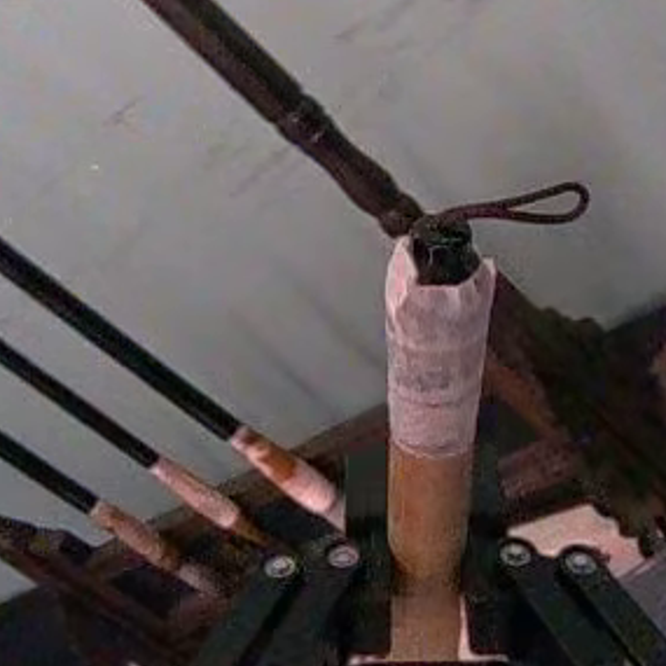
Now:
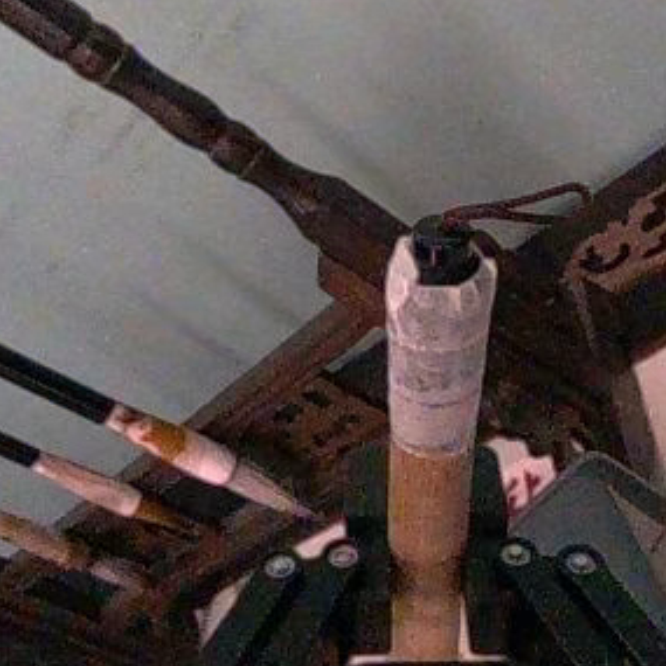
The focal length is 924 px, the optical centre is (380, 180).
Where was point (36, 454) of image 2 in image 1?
[155, 457]
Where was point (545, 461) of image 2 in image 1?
[632, 542]
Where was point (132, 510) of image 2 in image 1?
[230, 523]
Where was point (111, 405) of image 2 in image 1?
[235, 425]
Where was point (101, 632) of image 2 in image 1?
[166, 630]
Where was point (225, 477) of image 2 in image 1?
[325, 507]
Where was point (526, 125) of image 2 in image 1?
[636, 220]
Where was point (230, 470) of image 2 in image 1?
[330, 502]
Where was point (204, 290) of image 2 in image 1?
[302, 325]
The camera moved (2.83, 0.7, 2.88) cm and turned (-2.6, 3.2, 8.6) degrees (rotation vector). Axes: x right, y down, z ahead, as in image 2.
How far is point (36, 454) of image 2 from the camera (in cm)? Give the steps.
Match in image 1: (155, 457)
Lens distortion: small
Without the rotation = (155, 457) rotated by (2.6, -3.2, -8.6) degrees = (144, 450)
Parallax in x = 144 - 36 = 108 px
Pixels from centre = 144 - 380 = -236 px
Depth = (focal length * move right - pixels from centre * move ahead) / parallax = (924 * 2.83 - (-236) * 2.88) / 108 = (2614.92 - (-679.68)) / 108 = 3294.6 / 108 = 30.5 cm
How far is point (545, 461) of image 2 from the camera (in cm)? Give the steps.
Match in image 1: (632, 542)
Lens distortion: small
Without the rotation = (632, 542) rotated by (2.6, -3.2, -8.6) degrees = (620, 453)
Parallax in x = 620 - 545 = 75 px
Pixels from centre = 620 - 380 = 240 px
Depth = (focal length * move right - pixels from centre * move ahead) / parallax = (924 * 2.83 - 240 * 2.88) / 75 = (2614.92 - 691.2) / 75 = 1923.72 / 75 = 25.6 cm
